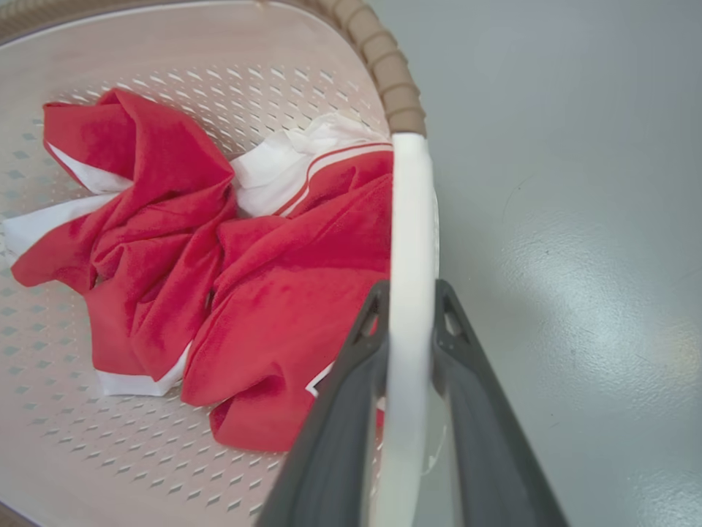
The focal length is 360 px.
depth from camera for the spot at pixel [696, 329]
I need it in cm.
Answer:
18cm.
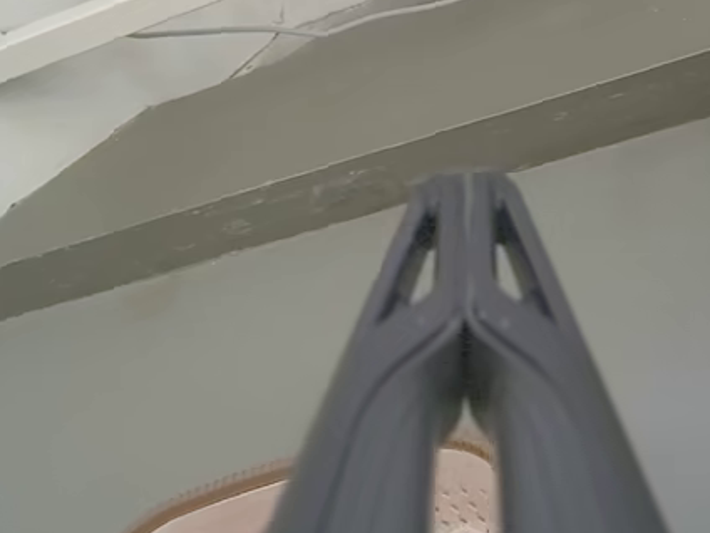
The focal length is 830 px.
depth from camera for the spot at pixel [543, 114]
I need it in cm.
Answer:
72cm.
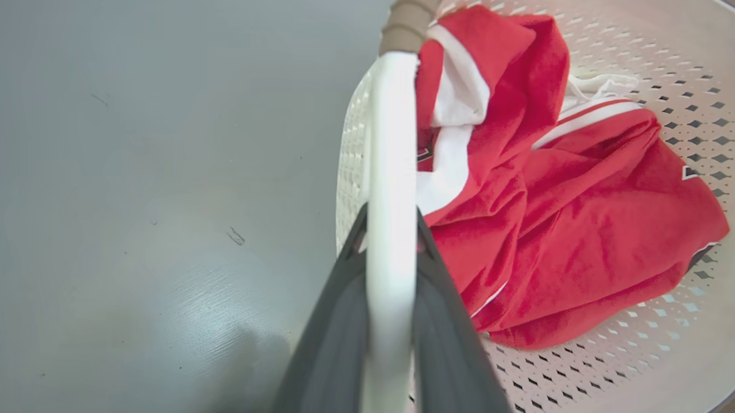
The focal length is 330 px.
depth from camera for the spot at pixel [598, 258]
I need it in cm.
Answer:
20cm.
